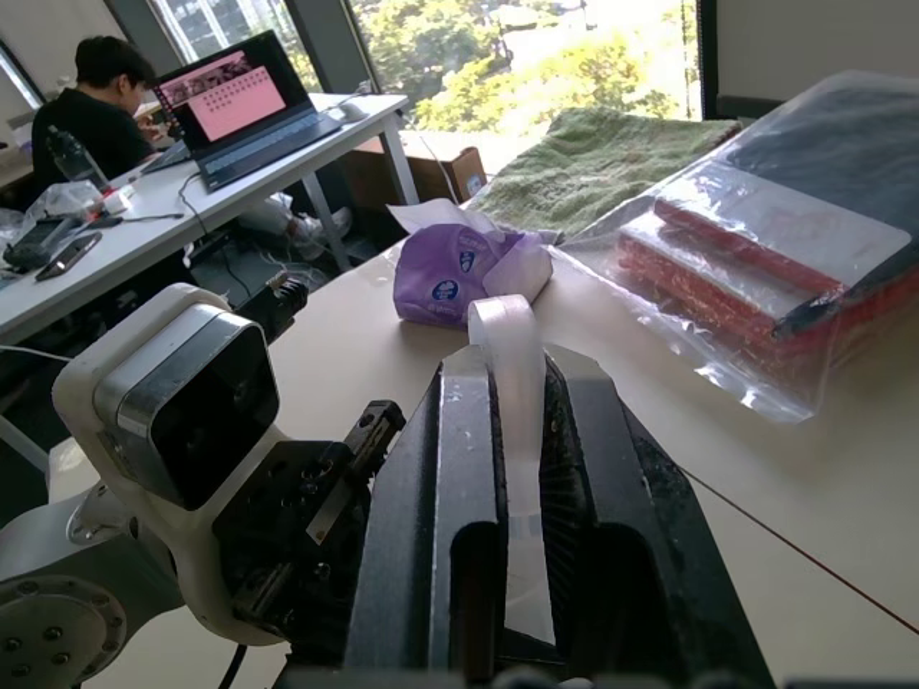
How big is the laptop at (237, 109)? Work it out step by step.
Actual size ~ 32.6 cm
Opposite edges: (182, 137), (299, 79)
Size in pixels = sqrt((299 - 182)**2 + (137 - 79)**2) = 131 px
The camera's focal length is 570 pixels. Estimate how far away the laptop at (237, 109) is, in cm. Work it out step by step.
Depth = focal length * actual size / size in pixels = 570 * 32.6 / 131 = 141.8 cm
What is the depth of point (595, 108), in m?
0.721
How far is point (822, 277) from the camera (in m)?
0.339
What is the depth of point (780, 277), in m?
0.358
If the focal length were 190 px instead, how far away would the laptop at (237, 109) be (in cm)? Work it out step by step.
Depth = focal length * actual size / size in pixels = 190 * 32.6 / 131 = 47.3 cm
